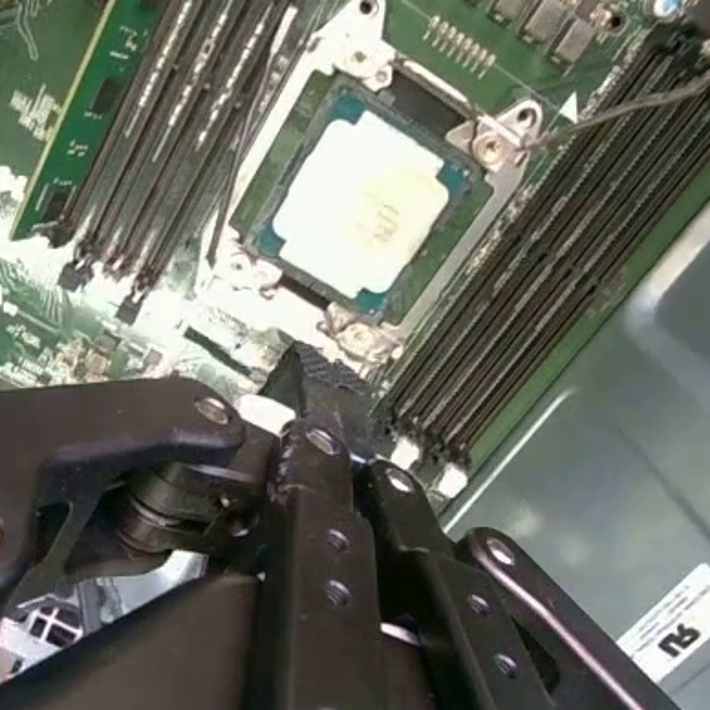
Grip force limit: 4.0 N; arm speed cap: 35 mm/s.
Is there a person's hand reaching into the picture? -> No, there isn't.
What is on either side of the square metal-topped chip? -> Rows of long dark memory slots.
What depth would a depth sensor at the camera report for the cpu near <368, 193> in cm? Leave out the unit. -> 21.7
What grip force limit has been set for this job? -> 4.0 N
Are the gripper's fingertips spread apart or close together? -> The fingertips are close together.
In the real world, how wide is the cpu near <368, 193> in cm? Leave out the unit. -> 4.4
